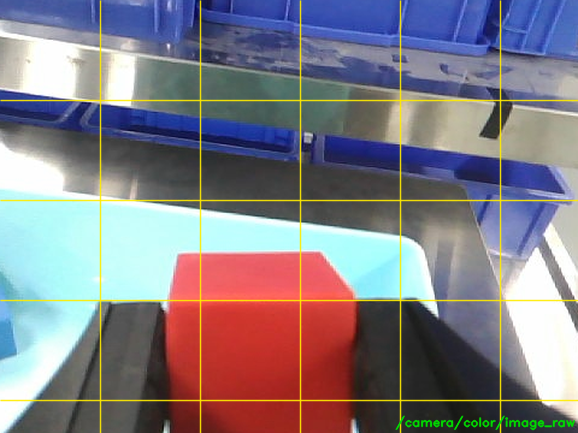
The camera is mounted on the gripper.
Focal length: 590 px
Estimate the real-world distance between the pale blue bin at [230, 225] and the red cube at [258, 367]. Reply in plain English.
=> roughly 26.8 centimeters
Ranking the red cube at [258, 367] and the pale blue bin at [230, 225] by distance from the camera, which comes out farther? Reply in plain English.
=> The pale blue bin, by depth.
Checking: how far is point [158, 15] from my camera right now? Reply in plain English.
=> Maybe 59.2 centimeters.
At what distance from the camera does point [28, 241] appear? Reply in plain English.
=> Roughly 38.2 centimeters.
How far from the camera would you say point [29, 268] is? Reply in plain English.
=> The depth is 39.6 centimeters.
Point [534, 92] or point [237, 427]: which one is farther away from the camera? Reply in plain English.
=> The farther one is point [534, 92].
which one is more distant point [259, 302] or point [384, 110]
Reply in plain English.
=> Point [384, 110] is further.
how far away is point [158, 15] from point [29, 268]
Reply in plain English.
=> I'd say 31.4 centimeters.
